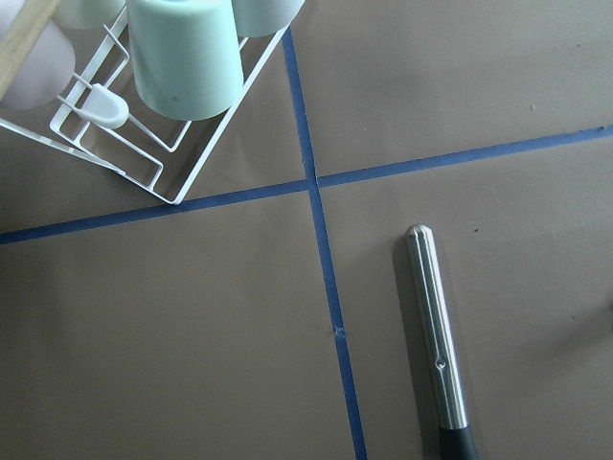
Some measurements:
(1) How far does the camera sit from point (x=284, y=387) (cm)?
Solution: The camera sees point (x=284, y=387) at a depth of 39.5 cm.
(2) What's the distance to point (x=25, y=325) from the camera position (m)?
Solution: Point (x=25, y=325) is at a depth of 0.398 m.
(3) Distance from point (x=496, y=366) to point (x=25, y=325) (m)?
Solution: Straight-line distance, point (x=25, y=325) to point (x=496, y=366): 0.421 m.
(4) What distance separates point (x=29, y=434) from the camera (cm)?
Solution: The estimated depth of point (x=29, y=434) from the camera is 39.5 cm.
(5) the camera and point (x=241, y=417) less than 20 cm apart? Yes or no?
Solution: No
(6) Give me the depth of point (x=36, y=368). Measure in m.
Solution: From the viewpoint of this photo, point (x=36, y=368) is 0.396 m away.
